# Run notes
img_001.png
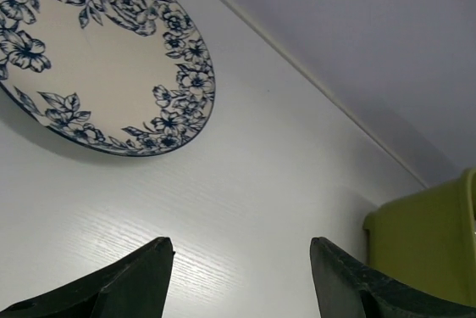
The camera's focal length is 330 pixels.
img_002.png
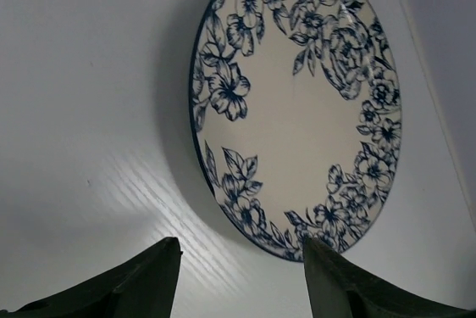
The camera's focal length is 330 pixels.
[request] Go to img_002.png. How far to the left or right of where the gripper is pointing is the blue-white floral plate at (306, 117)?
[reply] To line the gripper up with the blue-white floral plate at (306, 117), it needs to move 1.8 in right.
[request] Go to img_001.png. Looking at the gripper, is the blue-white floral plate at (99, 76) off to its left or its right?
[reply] In the photo, the blue-white floral plate at (99, 76) is found to the left of the gripper.
